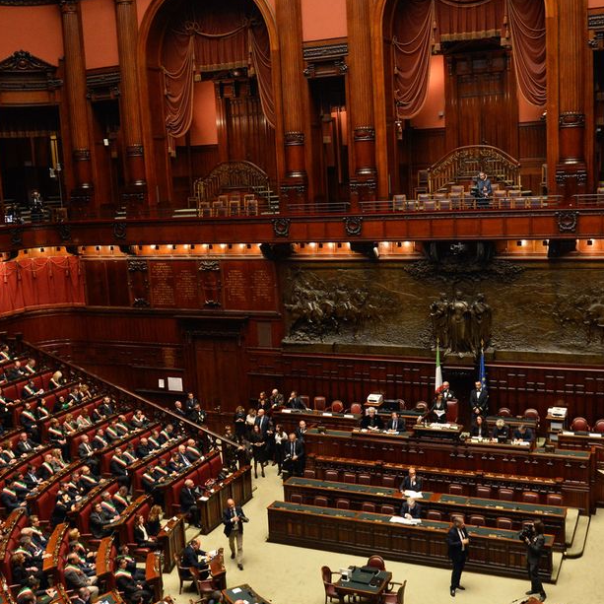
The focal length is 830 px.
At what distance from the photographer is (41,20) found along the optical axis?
2092 cm

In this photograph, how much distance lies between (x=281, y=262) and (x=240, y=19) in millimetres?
6184

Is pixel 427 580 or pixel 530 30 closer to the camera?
pixel 427 580

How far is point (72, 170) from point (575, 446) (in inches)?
549

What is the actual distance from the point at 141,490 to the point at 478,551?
5870mm

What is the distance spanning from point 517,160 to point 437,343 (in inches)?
196

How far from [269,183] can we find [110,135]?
15.7 ft

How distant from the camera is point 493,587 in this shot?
12014 mm

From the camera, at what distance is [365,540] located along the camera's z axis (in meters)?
13.2

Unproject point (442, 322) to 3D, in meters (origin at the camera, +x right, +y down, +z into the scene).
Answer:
(2.91, 0.43, 17.15)

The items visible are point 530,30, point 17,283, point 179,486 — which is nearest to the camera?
point 179,486

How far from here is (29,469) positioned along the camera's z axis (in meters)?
13.9

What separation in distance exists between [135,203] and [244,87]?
4.24 m

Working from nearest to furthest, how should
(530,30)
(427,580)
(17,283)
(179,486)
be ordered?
(427,580), (179,486), (530,30), (17,283)

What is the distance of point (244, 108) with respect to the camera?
21.7m

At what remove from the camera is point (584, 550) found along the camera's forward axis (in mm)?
12855

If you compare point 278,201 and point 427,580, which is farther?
point 278,201

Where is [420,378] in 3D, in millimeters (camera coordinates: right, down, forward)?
(2499, 1624, 17544)

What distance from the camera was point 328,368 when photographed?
18.4 m

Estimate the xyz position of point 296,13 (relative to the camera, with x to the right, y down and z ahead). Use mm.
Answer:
(-131, -6421, 18497)

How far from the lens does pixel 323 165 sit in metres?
20.2

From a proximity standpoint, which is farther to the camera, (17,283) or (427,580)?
(17,283)

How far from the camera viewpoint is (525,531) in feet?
38.9
